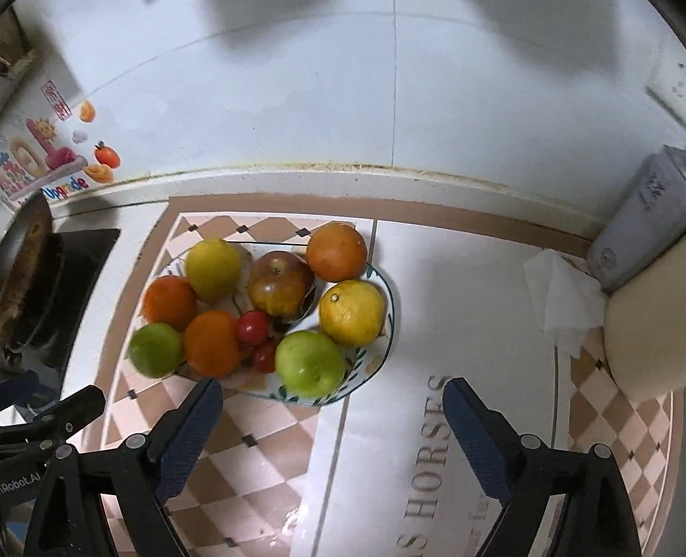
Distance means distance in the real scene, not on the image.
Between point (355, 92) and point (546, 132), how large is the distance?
200mm

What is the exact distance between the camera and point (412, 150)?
29.5 cm

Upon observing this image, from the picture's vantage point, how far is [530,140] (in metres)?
0.236

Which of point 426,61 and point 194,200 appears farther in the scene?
point 194,200

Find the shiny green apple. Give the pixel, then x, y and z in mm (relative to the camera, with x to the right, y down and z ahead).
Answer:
(310, 364), at (-24, 63, 207)

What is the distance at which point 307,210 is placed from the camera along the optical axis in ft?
1.170

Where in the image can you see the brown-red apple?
(281, 286)

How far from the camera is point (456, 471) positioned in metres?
0.206

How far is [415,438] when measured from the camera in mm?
226

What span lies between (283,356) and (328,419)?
7.9cm

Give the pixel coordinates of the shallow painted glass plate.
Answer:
(383,343)

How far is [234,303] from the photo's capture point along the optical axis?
0.295m

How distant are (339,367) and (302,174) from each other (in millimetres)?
235

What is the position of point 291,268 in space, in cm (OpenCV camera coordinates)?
(-4.4, -0.8, 24.5)

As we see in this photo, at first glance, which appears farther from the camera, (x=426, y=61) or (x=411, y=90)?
(x=411, y=90)

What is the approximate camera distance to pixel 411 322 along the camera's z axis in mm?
278

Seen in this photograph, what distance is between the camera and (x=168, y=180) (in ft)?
1.200

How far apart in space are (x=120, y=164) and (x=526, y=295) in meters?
0.606

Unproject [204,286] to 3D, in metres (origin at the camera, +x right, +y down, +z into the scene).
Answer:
(-0.134, 0.006, 0.260)

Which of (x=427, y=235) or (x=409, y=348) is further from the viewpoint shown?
(x=427, y=235)
